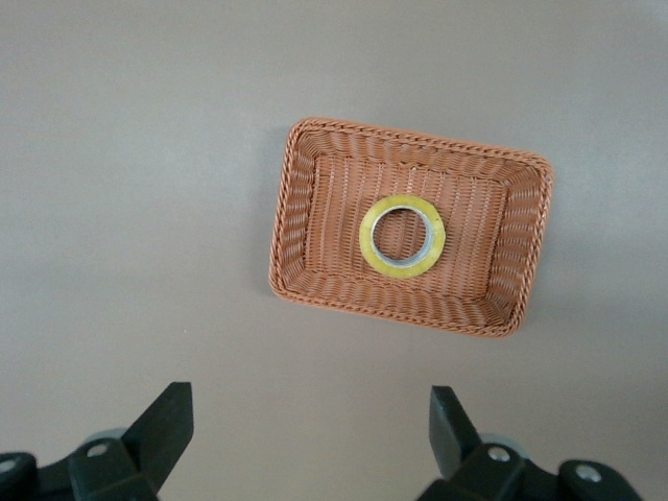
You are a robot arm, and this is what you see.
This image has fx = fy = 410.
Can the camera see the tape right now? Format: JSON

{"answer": true}

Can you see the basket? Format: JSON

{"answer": true}

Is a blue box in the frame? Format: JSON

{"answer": false}

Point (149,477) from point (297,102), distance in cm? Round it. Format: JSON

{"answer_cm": 53}

